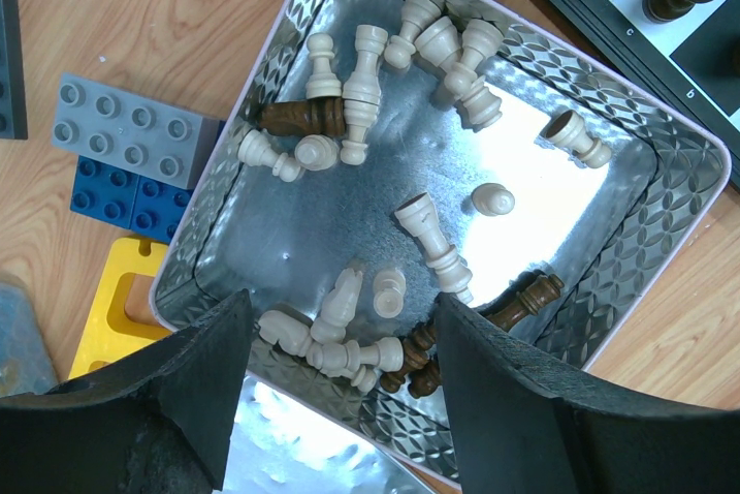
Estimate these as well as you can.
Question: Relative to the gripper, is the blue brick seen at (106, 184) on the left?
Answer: yes

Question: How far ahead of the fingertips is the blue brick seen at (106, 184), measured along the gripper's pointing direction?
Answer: 3.1 in

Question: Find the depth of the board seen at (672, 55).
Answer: 6.9 in

